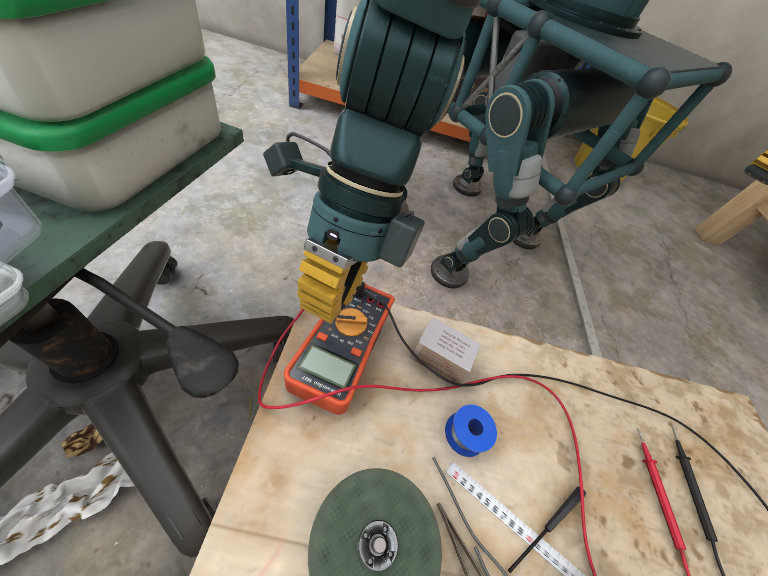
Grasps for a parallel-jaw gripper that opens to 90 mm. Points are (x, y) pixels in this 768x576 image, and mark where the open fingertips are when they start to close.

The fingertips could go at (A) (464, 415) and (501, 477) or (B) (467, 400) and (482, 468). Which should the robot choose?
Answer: B

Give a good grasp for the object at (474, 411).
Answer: [[450, 404], [486, 463]]

